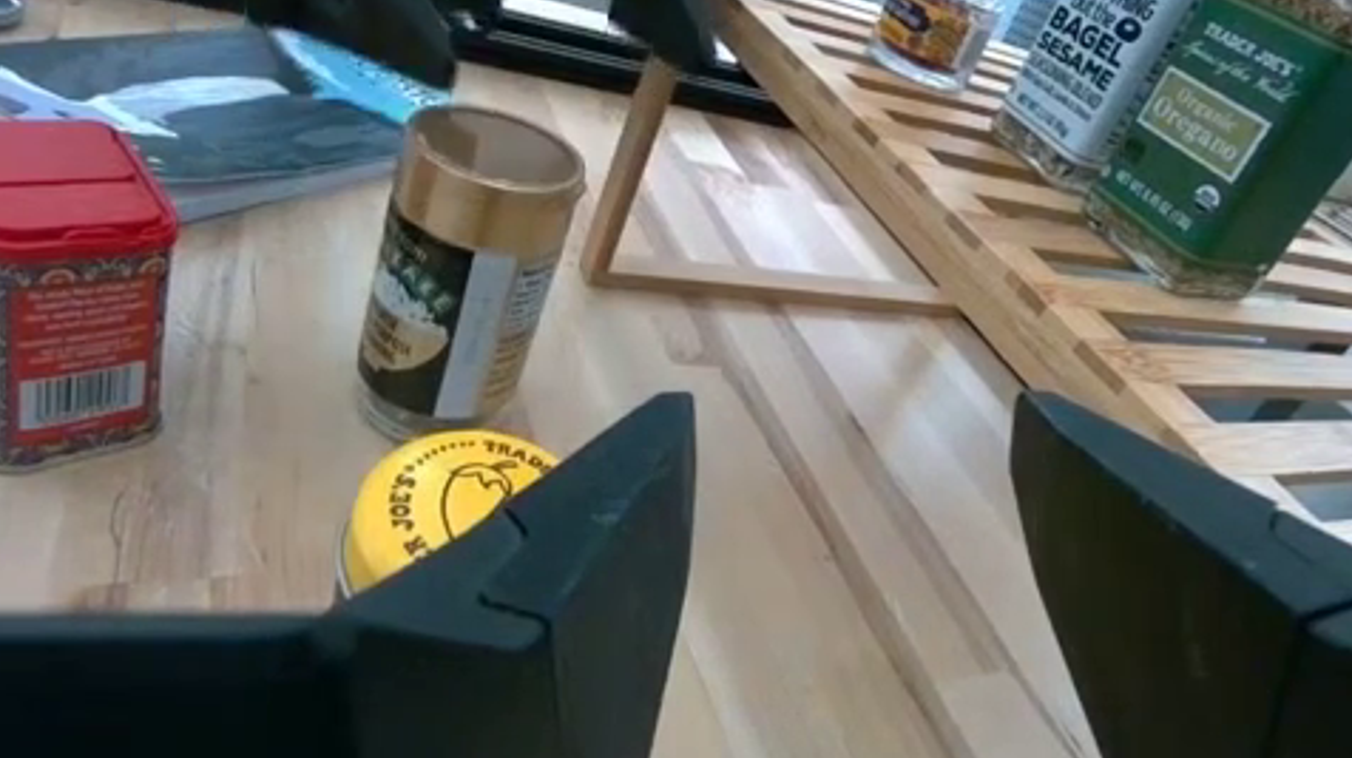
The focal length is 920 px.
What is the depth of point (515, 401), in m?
0.369
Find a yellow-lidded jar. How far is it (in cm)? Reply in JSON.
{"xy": [441, 492], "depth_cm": 17.6}
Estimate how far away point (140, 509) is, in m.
0.269
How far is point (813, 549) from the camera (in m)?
0.364
